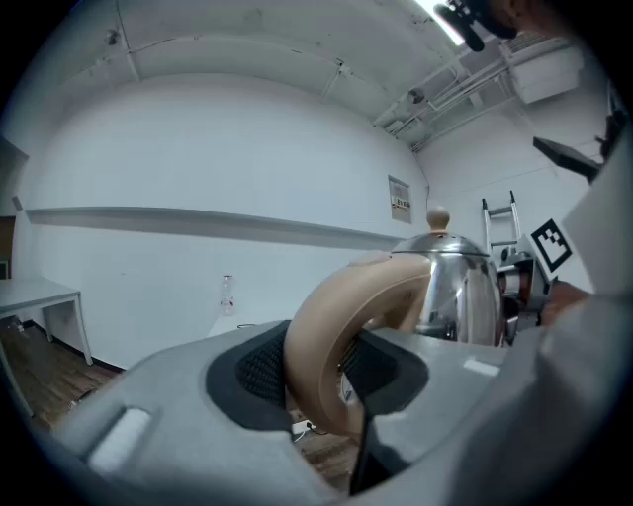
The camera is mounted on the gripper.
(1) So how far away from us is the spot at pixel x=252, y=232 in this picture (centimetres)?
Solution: 108.2
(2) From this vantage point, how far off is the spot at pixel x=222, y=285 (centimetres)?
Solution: 93.3
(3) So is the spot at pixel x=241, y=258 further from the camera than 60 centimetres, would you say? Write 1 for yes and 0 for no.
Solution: 1
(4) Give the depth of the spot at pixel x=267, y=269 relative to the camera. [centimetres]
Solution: 111.6
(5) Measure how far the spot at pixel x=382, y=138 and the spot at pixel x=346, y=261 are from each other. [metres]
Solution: 1.735
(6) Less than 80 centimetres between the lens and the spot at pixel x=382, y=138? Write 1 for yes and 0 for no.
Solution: 0
